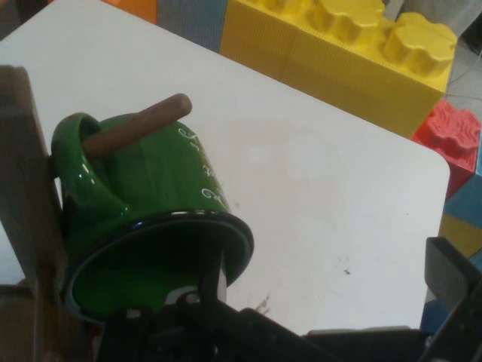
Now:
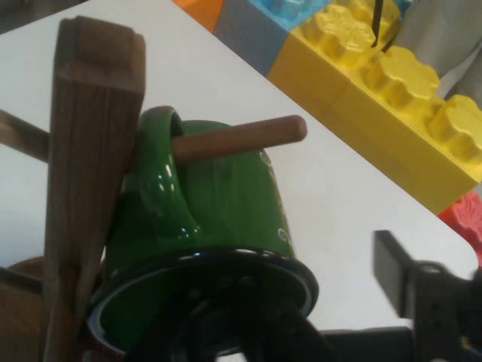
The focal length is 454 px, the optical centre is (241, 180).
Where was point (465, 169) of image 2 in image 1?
[428, 82]
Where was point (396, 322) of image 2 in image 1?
[381, 242]
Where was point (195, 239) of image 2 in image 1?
[127, 215]
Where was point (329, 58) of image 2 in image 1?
[272, 11]
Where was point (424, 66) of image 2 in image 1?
out of view
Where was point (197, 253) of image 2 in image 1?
[131, 226]
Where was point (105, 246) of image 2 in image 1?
[63, 243]
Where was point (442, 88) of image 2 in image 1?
[391, 10]
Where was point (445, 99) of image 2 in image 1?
[395, 20]
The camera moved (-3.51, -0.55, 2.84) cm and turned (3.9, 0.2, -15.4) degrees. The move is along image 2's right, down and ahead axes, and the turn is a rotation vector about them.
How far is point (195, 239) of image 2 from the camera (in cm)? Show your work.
Match in image 1: (127, 215)
Lens distortion: small
Without the rotation = (127, 215) rotated by (-3.9, -0.2, 15.4) degrees = (115, 214)
Shift in x = 115 - 195 = -80 px
Pixels from centre = 115 - 241 = -126 px
Depth = (focal length · move right - pixels from centre · move ahead) / shift = (454 · (-3.51) - (-126) · 2.84) / (-80) = (-1593.54 - (-357.84)) / (-80) = -1235.7 / (-80) = 15.4 cm
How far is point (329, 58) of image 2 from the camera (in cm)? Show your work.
Match in image 1: (272, 11)
Lens distortion: small
Without the rotation = (272, 11) rotated by (-3.9, -0.2, 15.4) degrees = (309, 59)
Shift in x = 309 - 329 = -20 px
Pixels from centre = 309 - 241 = 68 px
Depth = (focal length · move right - pixels from centre · move ahead) / shift = (454 · (-3.51) - 68 · 2.84) / (-20) = (-1593.54 - 193.12) / (-20) = -1786.66 / (-20) = 89.3 cm
